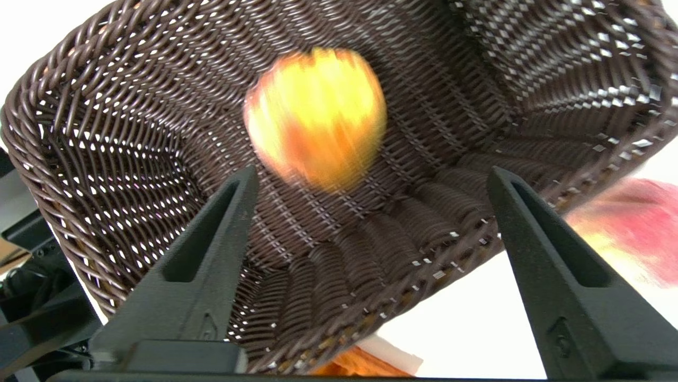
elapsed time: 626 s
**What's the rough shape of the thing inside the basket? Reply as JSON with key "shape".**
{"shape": "round"}

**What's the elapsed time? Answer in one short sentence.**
The elapsed time is 626 s.

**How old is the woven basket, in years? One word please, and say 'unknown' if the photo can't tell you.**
Unknown

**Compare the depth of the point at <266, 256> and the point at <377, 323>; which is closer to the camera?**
In the depth comparison of the point at <266, 256> and the point at <377, 323>, the closer one is the point at <377, 323>.

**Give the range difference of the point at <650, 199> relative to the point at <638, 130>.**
The additional distance from the camera to the point at <650, 199>, beyond the point at <638, 130>, is 5.8 centimetres.

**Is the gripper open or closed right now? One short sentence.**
The gripper is open.

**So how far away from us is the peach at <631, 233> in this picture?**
Along the camera's viewing axis, the peach at <631, 233> is 21.5 centimetres out.

